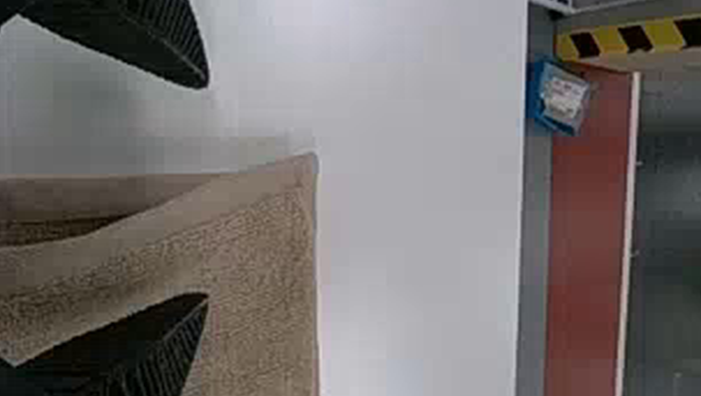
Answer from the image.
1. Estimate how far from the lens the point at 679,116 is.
3.10 m
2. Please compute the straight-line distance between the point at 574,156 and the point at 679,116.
1.54 m
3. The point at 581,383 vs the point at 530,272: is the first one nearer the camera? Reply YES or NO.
NO
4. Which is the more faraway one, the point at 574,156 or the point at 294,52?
The point at 574,156
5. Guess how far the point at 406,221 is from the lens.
0.30 m
